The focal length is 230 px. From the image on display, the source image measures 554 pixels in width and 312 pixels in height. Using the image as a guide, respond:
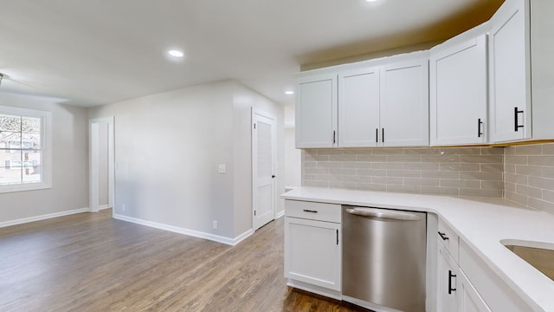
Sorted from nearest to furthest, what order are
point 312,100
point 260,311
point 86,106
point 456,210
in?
point 456,210 < point 260,311 < point 312,100 < point 86,106

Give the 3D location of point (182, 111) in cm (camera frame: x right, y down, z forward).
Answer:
(-159, -75, 381)

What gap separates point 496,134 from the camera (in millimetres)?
1527

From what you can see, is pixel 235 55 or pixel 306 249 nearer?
pixel 306 249

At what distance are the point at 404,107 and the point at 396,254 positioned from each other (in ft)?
4.20

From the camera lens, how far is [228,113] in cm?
338

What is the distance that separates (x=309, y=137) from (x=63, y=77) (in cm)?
367

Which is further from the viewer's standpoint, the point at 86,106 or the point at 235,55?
the point at 86,106

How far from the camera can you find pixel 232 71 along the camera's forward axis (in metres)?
3.05

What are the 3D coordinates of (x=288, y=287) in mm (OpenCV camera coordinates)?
(117, 1309, 2260)

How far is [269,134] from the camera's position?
14.3ft

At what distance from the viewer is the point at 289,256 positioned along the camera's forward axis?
217 centimetres

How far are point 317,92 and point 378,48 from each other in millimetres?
773

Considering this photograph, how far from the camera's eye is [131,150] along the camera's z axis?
14.6 feet

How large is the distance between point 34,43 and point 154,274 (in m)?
2.69

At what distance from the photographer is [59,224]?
4328mm

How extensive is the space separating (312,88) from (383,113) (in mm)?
767

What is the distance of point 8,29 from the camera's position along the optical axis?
2041 millimetres

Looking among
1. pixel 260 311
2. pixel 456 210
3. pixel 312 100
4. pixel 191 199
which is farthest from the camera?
pixel 191 199

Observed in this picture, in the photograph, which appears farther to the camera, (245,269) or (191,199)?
(191,199)

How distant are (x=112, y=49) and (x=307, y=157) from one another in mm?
2461

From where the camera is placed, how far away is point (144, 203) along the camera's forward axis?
425cm

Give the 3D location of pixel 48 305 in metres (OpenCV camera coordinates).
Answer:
(-2.02, 1.31, 1.99)
